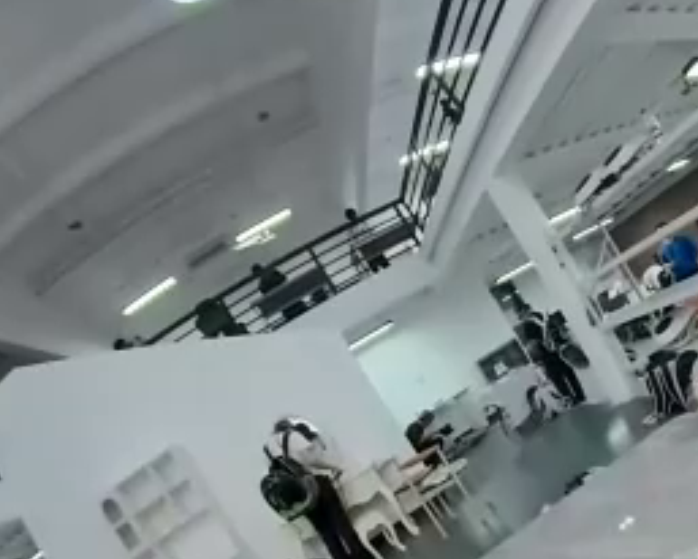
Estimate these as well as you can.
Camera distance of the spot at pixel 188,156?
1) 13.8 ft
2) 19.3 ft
2)
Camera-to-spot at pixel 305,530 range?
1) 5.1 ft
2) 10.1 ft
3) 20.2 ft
2)
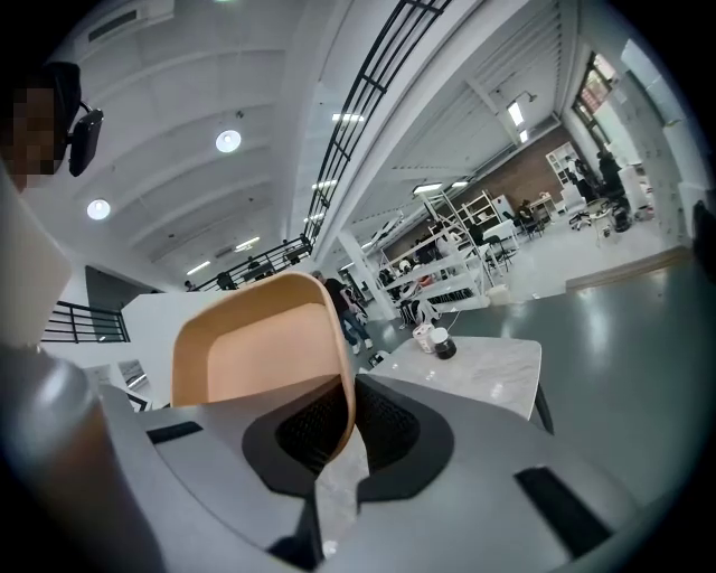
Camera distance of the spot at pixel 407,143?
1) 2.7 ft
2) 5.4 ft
2)
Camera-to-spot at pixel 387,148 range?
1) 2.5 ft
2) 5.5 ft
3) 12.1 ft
2)
